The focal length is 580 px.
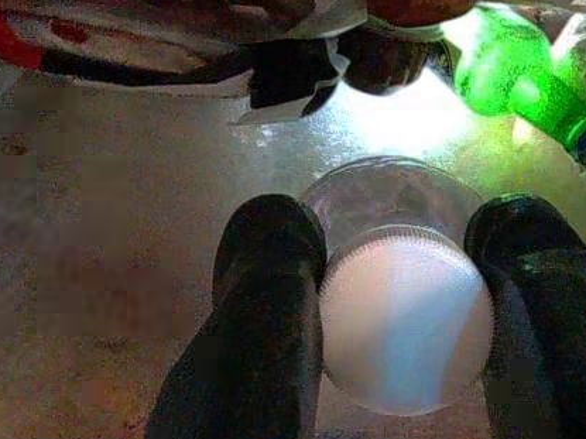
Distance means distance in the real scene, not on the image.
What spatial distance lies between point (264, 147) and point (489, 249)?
0.218 meters

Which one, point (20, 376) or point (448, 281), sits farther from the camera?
point (20, 376)

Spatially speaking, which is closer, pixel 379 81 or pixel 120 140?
pixel 120 140

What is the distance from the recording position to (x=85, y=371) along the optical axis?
0.595ft

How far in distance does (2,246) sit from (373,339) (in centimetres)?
18.3

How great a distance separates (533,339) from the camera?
66 mm

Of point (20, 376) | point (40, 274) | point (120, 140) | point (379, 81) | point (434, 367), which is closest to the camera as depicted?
point (434, 367)

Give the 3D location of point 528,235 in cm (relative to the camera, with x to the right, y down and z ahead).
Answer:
(3.6, 0.2, 8.4)

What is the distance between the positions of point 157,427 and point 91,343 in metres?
0.137

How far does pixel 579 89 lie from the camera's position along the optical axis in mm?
323

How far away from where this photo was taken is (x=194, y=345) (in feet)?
0.233

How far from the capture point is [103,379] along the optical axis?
18.0 cm

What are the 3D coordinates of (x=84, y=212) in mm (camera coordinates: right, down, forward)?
(-83, -3, 241)

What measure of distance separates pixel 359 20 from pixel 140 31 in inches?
4.33

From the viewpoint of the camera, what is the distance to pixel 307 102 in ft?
0.974

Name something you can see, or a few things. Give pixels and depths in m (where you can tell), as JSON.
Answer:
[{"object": "white cap", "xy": [404, 328], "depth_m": 0.080}, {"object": "glass shelf", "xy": [84, 292]}, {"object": "green bottle", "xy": [521, 82], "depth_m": 0.348}]

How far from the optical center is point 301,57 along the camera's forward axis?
0.980 feet

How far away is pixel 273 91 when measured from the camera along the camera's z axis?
0.971 ft
